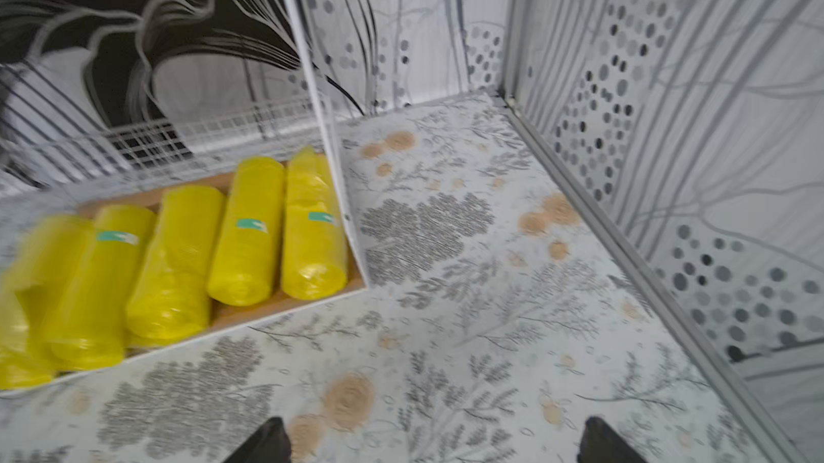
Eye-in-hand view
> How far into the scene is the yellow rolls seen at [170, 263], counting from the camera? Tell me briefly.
I'd say 27.7 centimetres.
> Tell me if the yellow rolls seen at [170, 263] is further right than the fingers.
nope
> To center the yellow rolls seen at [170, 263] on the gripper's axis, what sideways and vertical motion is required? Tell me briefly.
Go 21.5 centimetres left and 5.1 centimetres down.
